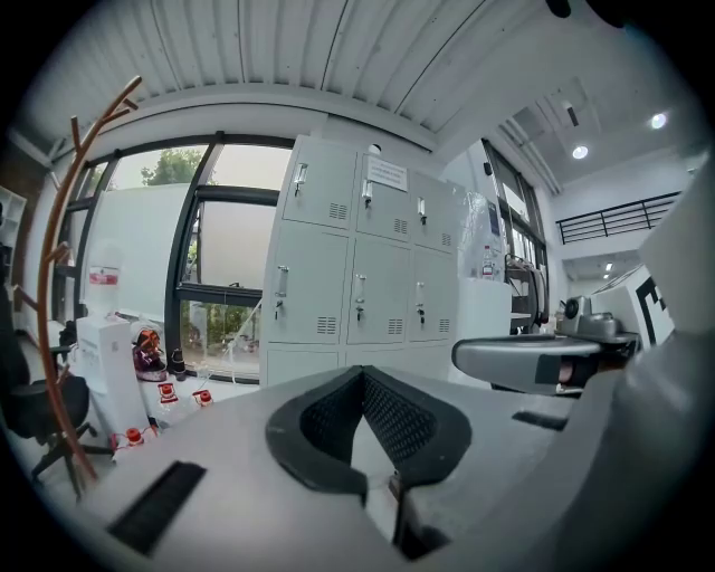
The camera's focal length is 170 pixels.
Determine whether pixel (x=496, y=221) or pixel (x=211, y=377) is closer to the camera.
Looks like pixel (x=211, y=377).
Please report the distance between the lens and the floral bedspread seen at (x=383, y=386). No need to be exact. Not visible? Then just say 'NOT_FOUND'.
NOT_FOUND
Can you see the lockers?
yes
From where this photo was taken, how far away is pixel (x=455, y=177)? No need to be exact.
I'd estimate 155 centimetres.
